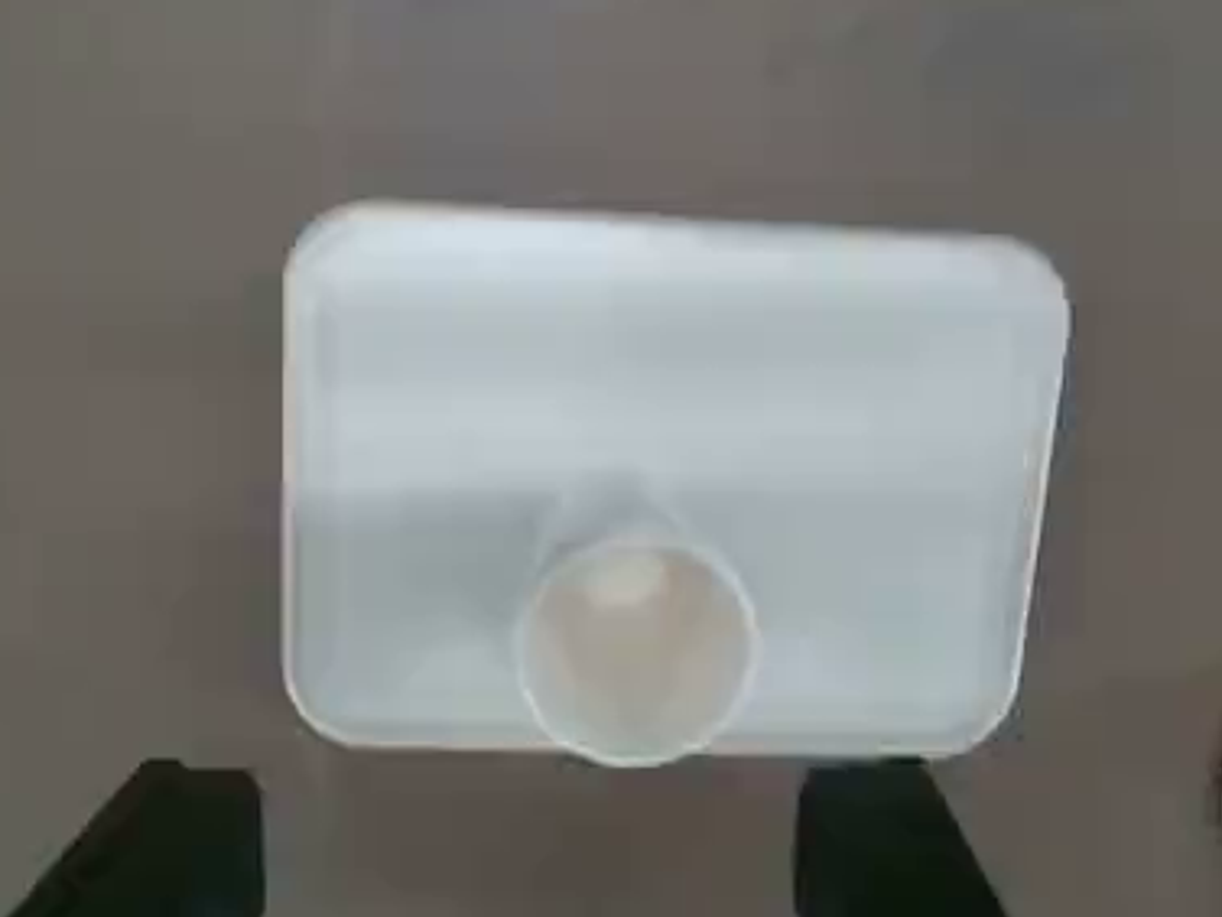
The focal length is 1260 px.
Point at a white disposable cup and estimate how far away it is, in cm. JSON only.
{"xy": [632, 635], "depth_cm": 51.0}
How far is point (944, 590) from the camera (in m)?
0.517
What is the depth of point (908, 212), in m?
0.487
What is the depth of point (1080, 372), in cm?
50.7
